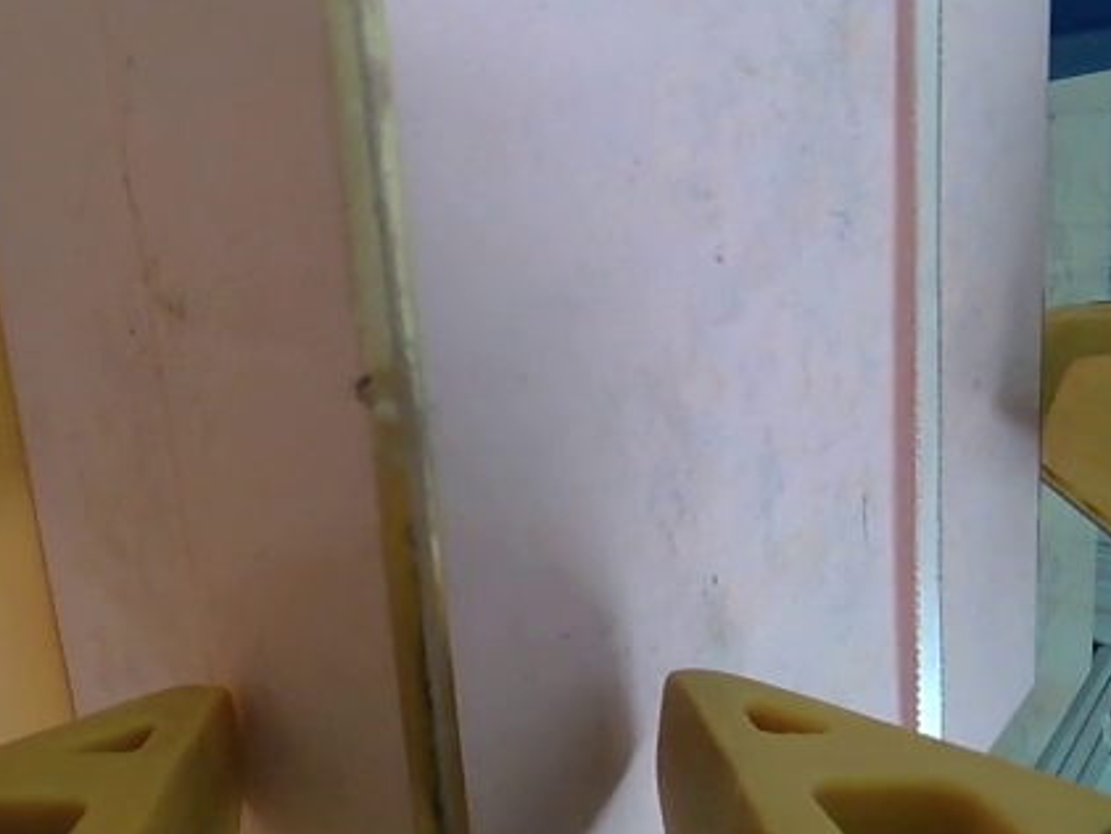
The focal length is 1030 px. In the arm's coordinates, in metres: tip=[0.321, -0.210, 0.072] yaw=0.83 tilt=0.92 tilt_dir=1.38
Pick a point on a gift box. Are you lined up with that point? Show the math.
Gift box: pixel (655, 246)
Spot straight below the gripper: (441, 719)
Error right in the picture: about 0.012 m
Error up in the picture: about 0.043 m
Picture right, in the arm's axes = (cos(yaw), sin(yaw)) = (cos(0.83), sin(0.83)) = (0.675, 0.738)
Picture up, in the arm's axes = (-sin(yaw), cos(yaw)) = (-0.738, 0.675)
Move = error right * picture right + error up * picture up = 0.012 * (0.675, 0.738) + 0.043 * (-0.738, 0.675) = (-0.024, 0.038) m
New position = tip + move = (0.321, -0.210) + (-0.024, 0.038) = (0.297, -0.172) m
Distance to move = sqrt((-0.024)^2 + 0.038^2) = 0.045 m
Lined up (within 0.02 m)? 0.045 >= 0.02, so no
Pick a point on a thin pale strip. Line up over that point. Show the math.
Thin pale strip: pixel (927, 246)
Spot straight below the gripper: (441, 719)
Error right in the picture: about 0.076 m
Error up in the picture: about 0.047 m
Picture right, in the arm's axes = (cos(yaw), sin(yaw)) = (cos(0.83), sin(0.83)) = (0.675, 0.738)
Picture up, in the arm's axes = (-sin(yaw), cos(yaw)) = (-0.738, 0.675)
Move = error right * picture right + error up * picture up = 0.076 * (0.675, 0.738) + 0.047 * (-0.738, 0.675) = (0.017, 0.088) m
New position = tip + move = (0.321, -0.210) + (0.017, 0.088) = (0.338, -0.122) m
Distance to move = sqrt(0.017^2 + 0.088^2) = 0.090 m
Lined up already (within 0.02 m)? 0.090 >= 0.02, so no
